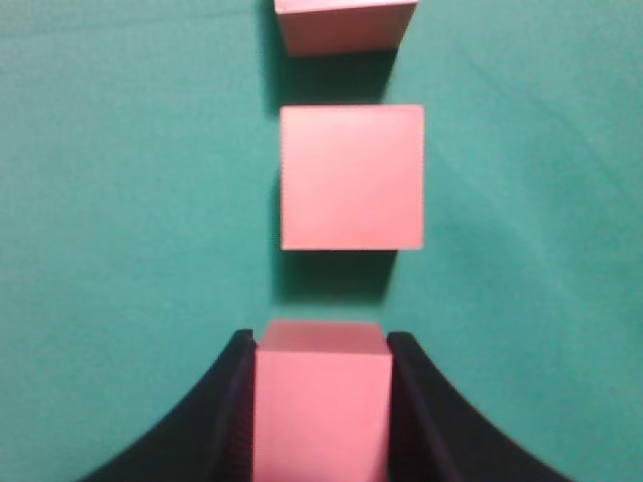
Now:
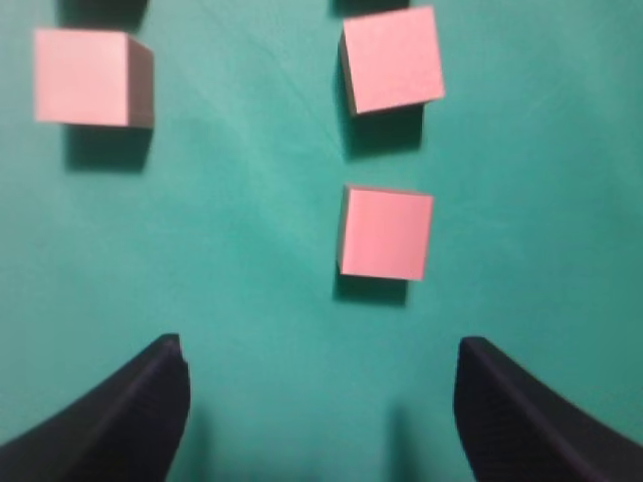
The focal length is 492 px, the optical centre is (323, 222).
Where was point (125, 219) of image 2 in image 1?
hidden
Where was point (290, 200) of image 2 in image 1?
[604, 333]
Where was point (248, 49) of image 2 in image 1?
[538, 121]
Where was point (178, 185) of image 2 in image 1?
[436, 317]
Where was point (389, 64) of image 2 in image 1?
out of view
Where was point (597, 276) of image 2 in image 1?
out of view
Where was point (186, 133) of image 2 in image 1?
[447, 242]
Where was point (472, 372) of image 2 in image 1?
on the gripper
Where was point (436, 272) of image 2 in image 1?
out of view
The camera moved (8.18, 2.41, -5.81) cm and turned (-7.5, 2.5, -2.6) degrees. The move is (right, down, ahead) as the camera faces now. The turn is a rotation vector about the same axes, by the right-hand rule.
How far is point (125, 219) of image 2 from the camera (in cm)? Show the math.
Same point in image 1: hidden, so can't triangulate
Depth by eye ≈ 19.8 cm
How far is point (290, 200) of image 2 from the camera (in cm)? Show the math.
Same point in image 1: (604, 333)
Lens distortion: small
Without the rotation = (604, 333) rotated by (7.5, -2.5, 2.6) degrees = (567, 277)
Disparity in x = 567 - 290 = 277 px
Pixels from centre = 567 - 323 = 244 px
Depth = (focal length · move right - pixels from centre · move ahead) / disparity = (492 · 8.18 - 244 · (-5.81)) / 277 = (4024.56 - (-1417.64)) / 277 = 5442.2 / 277 = 19.6 cm
